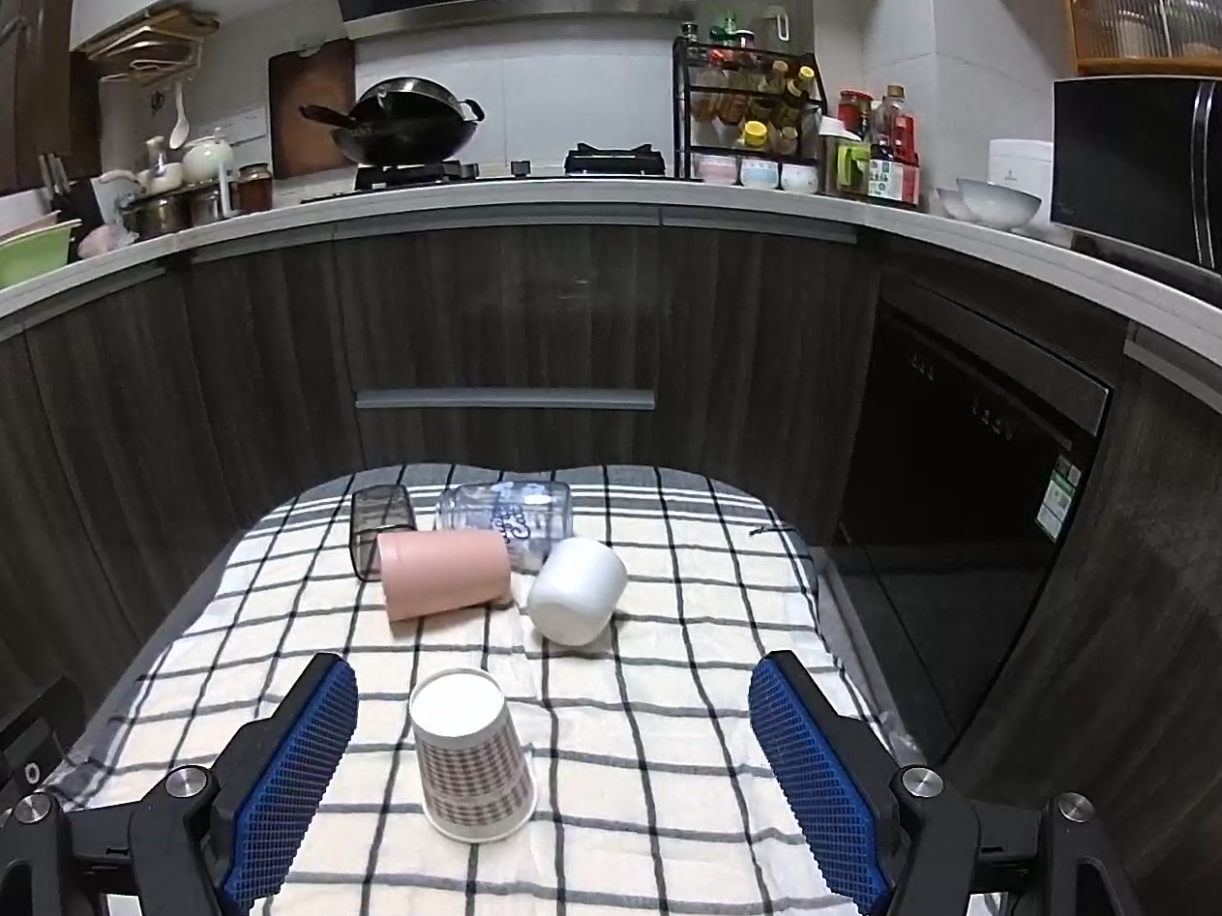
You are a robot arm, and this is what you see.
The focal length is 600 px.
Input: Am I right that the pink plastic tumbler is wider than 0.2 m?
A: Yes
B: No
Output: B
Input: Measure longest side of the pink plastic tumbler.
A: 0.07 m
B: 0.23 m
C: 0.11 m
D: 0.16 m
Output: C
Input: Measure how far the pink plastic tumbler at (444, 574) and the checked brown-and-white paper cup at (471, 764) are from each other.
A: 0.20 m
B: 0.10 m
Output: A
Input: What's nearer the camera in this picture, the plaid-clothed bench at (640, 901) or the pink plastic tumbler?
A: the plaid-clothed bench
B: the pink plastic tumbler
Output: A
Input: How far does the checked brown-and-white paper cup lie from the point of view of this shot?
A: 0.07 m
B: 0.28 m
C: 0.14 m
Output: B
